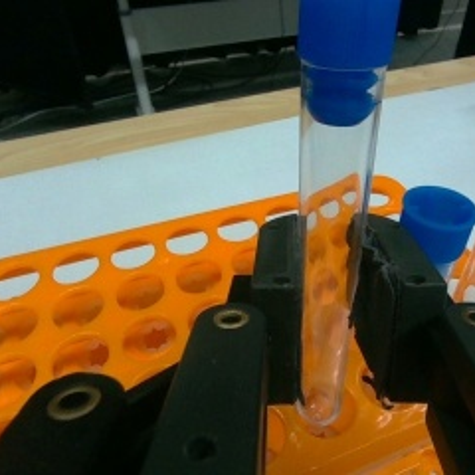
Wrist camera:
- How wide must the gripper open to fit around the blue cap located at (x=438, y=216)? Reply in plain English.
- The blue cap located at (x=438, y=216) is approximately 12 millimetres in width.
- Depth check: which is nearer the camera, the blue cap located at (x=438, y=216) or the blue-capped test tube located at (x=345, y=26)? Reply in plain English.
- In the depth comparison of the blue cap located at (x=438, y=216) and the blue-capped test tube located at (x=345, y=26), the closer one is the blue-capped test tube.
